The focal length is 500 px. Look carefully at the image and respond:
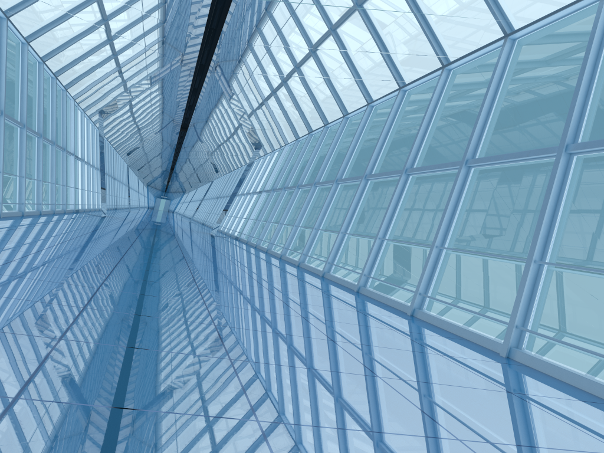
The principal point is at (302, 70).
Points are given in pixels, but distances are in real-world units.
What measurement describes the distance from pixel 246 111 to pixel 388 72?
5.53m

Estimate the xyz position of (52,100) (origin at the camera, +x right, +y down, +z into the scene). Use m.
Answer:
(-8.70, 1.03, 17.39)

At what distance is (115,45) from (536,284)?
8.99m

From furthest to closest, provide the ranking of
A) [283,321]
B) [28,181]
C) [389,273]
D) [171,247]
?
[389,273]
[28,181]
[171,247]
[283,321]

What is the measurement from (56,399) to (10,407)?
0.63 feet

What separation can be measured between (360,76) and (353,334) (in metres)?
6.65

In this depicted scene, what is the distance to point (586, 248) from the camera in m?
42.7

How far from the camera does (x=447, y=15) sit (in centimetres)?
734

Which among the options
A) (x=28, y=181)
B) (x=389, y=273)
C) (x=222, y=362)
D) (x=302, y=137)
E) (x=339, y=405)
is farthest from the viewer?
(x=389, y=273)

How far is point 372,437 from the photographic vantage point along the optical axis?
226 centimetres

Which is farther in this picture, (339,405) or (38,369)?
(339,405)

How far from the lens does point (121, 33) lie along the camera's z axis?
9.75 metres

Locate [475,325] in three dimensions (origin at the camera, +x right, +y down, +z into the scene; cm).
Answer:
(1248, 1839, 3601)

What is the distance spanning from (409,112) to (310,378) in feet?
117

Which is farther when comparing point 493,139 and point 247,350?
point 493,139

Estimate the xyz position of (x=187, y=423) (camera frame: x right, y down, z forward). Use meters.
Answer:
(-0.47, 1.46, 2.07)

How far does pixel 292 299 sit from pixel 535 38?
4780cm

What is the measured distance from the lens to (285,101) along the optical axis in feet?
43.8

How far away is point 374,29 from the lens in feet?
25.9

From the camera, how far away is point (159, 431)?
6.39ft

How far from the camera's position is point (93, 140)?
21594mm

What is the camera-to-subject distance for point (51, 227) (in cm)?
1075
